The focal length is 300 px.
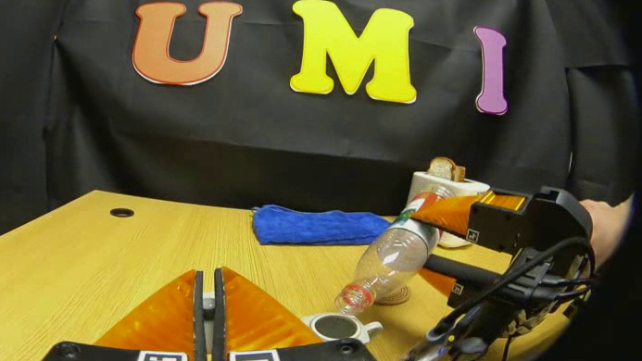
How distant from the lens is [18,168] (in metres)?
0.430

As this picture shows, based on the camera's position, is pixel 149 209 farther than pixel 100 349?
Yes

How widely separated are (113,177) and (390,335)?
74.6cm

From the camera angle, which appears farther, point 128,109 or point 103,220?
point 128,109

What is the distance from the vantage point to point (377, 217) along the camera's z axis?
2.280 feet

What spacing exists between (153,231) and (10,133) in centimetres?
49.7

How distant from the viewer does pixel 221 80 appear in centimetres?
63.4

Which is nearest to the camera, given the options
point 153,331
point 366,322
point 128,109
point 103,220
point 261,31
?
point 153,331

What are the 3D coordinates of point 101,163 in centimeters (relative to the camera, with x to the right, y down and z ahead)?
(-57.3, -4.0, 61.4)

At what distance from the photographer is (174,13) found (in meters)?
0.597

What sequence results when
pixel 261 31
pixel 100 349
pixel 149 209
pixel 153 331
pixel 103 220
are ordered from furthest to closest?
pixel 261 31 → pixel 149 209 → pixel 103 220 → pixel 153 331 → pixel 100 349

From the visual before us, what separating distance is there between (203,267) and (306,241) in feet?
0.678

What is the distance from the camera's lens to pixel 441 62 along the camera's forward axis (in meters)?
0.708

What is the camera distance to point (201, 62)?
62.2cm

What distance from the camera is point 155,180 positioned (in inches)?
25.16

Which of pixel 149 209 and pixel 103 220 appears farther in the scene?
pixel 149 209

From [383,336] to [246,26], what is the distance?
2.539 ft

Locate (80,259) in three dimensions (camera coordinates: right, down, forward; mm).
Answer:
(-294, 132, 272)

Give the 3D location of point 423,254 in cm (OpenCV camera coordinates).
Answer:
(9.2, 7.0, 23.3)

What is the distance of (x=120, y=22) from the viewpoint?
552mm

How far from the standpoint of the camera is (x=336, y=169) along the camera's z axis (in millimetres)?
703

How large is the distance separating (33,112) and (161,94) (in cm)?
37.1

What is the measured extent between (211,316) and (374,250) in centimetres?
16.0
